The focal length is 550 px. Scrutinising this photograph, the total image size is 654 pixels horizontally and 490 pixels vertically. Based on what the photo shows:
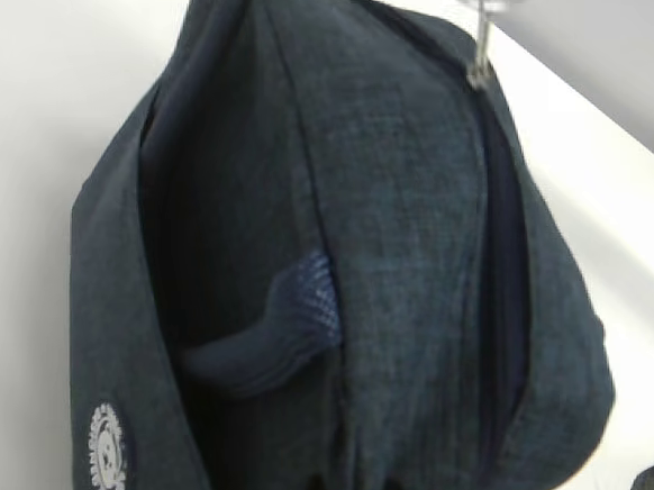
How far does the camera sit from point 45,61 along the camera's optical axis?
0.31 metres

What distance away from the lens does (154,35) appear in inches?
13.81

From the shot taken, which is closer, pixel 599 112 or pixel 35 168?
pixel 35 168

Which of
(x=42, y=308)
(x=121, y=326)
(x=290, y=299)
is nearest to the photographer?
(x=290, y=299)

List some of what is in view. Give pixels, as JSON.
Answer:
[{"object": "bag", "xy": [389, 250]}]

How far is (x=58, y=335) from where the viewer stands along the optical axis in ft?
0.81

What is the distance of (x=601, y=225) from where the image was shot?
46.3cm

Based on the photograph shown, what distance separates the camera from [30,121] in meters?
0.29

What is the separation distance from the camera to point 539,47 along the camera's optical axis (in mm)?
578

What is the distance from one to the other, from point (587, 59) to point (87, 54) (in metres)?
0.49

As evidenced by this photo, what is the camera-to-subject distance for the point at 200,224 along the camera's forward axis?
0.528 feet

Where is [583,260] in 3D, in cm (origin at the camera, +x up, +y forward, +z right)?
(-1.2, 43.0, 19.9)

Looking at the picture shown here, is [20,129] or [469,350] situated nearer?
[469,350]

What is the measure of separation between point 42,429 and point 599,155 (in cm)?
49.1

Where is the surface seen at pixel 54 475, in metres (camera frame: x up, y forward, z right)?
(-0.091, 0.225, -0.107)

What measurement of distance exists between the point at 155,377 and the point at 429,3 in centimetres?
47.2

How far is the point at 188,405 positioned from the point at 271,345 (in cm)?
4.1

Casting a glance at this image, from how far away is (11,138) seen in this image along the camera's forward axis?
11.07 inches
